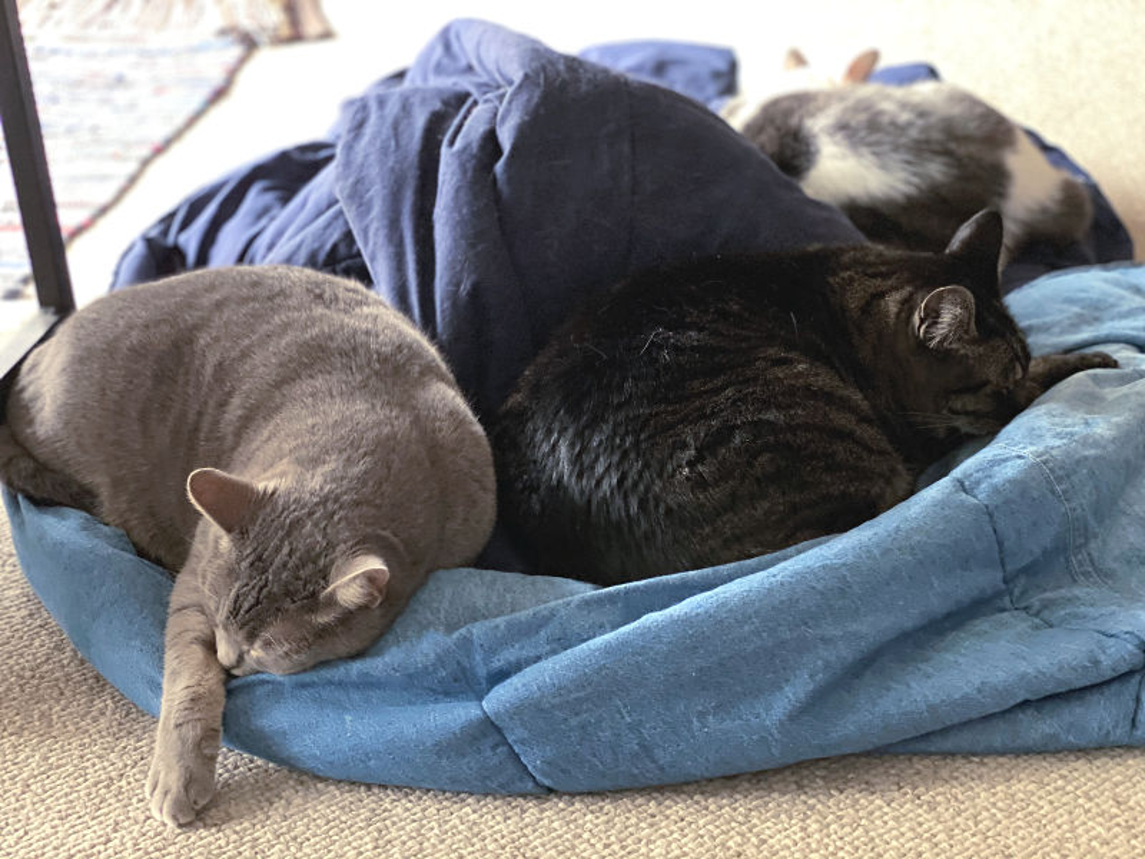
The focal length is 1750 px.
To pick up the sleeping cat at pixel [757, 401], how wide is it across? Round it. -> 0.2 meters
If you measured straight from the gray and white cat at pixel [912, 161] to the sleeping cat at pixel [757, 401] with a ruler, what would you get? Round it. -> 0.5 meters
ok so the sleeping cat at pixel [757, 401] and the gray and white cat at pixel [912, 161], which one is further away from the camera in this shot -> The gray and white cat
